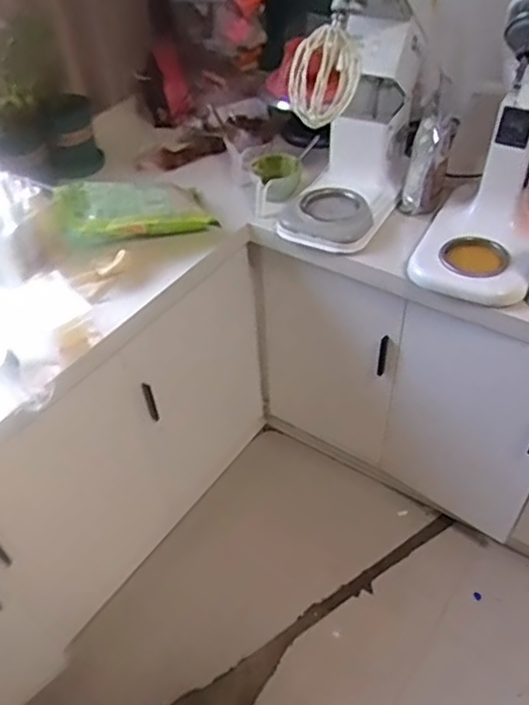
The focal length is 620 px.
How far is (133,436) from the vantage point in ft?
5.61

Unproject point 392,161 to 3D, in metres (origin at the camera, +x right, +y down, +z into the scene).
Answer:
(0.297, -0.436, 1.485)

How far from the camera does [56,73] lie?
1.62 m

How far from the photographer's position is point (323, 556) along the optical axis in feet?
5.77

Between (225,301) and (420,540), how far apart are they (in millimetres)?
877

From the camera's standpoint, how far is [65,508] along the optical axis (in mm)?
1663

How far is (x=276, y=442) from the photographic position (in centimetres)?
187.1

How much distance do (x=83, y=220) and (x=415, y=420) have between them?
0.91 m

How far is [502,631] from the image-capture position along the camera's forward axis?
1493mm

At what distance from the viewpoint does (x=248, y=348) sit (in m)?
1.75

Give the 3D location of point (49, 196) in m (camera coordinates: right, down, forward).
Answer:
(-0.446, -0.319, 1.322)

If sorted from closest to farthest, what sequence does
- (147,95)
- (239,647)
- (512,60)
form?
(512,60) → (239,647) → (147,95)

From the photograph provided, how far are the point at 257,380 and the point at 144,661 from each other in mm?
850

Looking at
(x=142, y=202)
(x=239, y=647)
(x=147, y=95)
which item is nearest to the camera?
(x=142, y=202)

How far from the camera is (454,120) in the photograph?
5.411ft

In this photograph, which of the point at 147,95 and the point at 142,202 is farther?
the point at 147,95

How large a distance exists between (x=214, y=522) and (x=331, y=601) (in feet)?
1.33

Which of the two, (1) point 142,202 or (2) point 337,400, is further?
(2) point 337,400

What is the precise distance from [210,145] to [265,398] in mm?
737

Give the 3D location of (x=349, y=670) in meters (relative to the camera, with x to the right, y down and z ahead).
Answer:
(0.214, 0.797, 1.468)

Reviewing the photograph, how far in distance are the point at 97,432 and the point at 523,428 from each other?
1.09 metres

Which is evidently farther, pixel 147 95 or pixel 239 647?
pixel 147 95

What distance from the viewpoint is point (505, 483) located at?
1.47 meters
